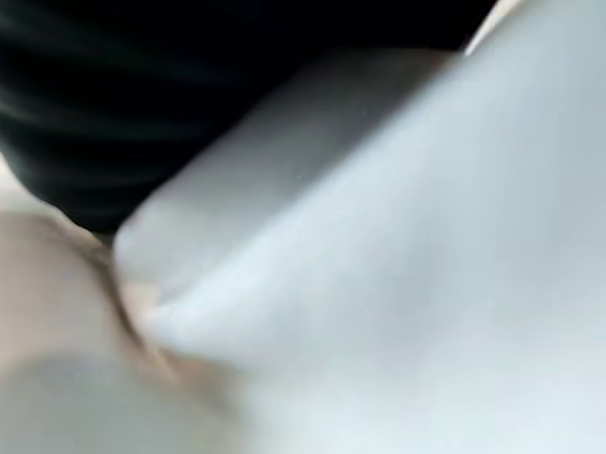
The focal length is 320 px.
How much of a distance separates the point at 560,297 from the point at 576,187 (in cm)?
2.4

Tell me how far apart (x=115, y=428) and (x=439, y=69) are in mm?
139

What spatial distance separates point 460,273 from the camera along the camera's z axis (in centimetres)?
7.9

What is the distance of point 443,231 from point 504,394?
0.042 meters

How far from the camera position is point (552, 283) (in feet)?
0.245

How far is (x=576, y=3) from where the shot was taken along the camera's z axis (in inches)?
3.67

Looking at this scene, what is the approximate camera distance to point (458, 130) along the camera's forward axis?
0.077 m

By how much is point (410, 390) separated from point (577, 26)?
0.108 meters

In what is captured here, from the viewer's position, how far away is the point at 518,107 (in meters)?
0.073

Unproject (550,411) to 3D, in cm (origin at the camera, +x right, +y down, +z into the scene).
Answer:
(5.7, 4.3, 7.5)

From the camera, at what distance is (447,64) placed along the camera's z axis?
0.261 feet

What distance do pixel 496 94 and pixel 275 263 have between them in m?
0.065

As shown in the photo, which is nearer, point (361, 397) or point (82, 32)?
point (82, 32)

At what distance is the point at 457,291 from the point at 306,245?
0.039m

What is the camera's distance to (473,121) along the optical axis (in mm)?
76

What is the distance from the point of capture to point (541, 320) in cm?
7.6

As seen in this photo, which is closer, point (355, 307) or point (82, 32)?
point (82, 32)

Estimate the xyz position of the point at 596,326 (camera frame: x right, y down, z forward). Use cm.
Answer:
(6.3, 2.1, 7.1)

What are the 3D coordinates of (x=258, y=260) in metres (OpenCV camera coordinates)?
(-0.012, 0.009, 0.087)

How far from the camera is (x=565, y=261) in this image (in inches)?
2.88
